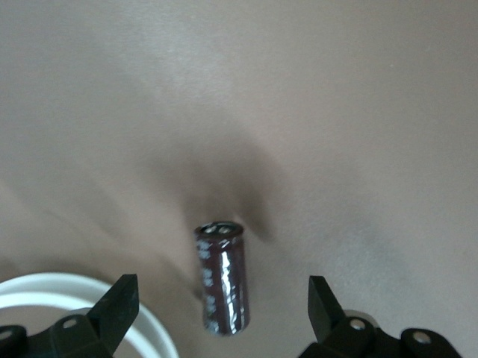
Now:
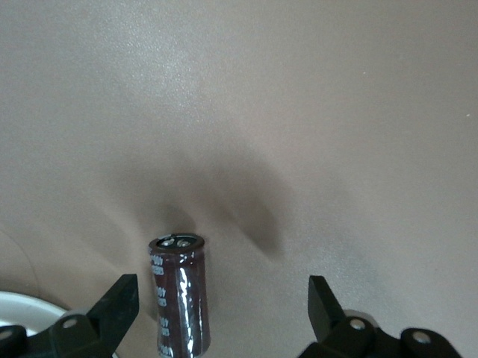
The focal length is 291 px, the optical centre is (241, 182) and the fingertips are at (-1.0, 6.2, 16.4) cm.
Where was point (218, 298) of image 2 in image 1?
[256, 279]
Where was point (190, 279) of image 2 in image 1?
[231, 262]
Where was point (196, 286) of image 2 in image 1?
[237, 268]
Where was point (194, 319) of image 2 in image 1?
[235, 298]
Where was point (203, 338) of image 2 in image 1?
[244, 316]
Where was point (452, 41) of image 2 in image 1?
out of view
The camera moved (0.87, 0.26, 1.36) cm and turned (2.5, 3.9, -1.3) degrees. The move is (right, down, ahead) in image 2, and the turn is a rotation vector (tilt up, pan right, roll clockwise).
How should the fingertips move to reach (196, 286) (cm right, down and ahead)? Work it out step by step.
In image 1: (237, 268)
Lens distortion: small
With the camera's turn undone = (237, 268) rotated by (-2.5, -3.9, 1.3) degrees = (215, 282)
Shift in x = 215 - 196 = 19 px
Pixels from centre = 215 - 241 = -26 px
Depth = (focal length × move right - pixels from centre × move ahead) / shift = (291 × 0.87 - (-26) × 1.36) / 19 = (253.17 - (-35.36)) / 19 = 288.53 / 19 = 15.2 cm
Right of the camera = (x - centre x) × depth / focal length = (196 - 241) × 15.2 / 291 = -2.4 cm
Down from the camera = (y - centre y) × depth / focal length = (286 - 182) × 15.2 / 291 = 5.4 cm
From the fingertips = (right, down, depth) - fingertips = (-2.4, 5.4, 15.2) - (-1.0, 6.2, 16.4) = (-1.4, -0.8, -1.2) cm
Between the fingers? yes
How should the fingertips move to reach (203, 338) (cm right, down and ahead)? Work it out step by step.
In image 1: (244, 316)
Lens distortion: small
With the camera's turn undone = (244, 316) rotated by (-2.5, -3.9, 1.3) degrees = (221, 332)
Shift in x = 221 - 203 = 18 px
Pixels from centre = 221 - 241 = -20 px
Depth = (focal length × move right - pixels from centre × move ahead) / shift = (291 × 0.87 - (-20) × 1.36) / 18 = (253.17 - (-27.2)) / 18 = 280.37 / 18 = 15.6 cm
Right of the camera ≈ -2.1 cm
Down from the camera ≈ 8.5 cm
From the fingertips = (right, down, depth) - fingertips = (-2.1, 8.5, 15.6) - (-1.0, 6.2, 16.4) = (-1.1, 2.3, -0.8) cm
Between the fingers? no
